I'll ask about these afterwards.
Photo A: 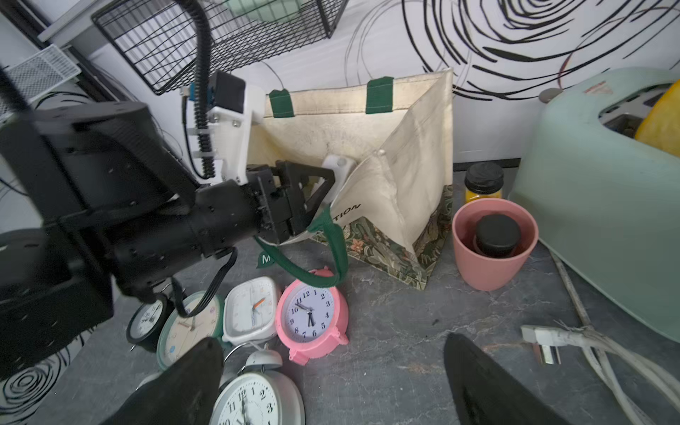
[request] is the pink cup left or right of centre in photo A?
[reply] right
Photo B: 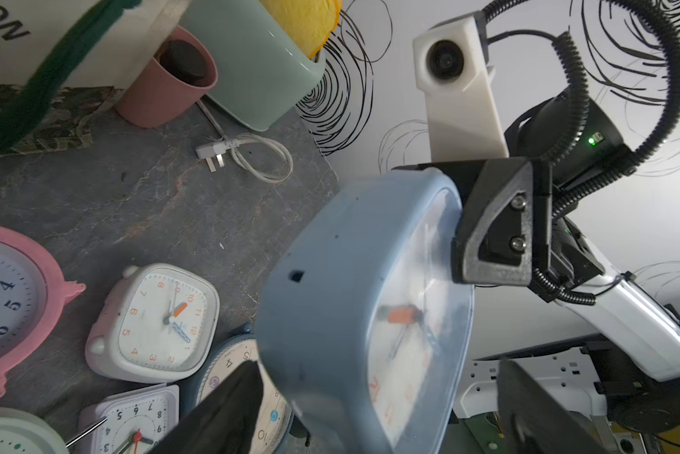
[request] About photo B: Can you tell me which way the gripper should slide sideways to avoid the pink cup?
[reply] right
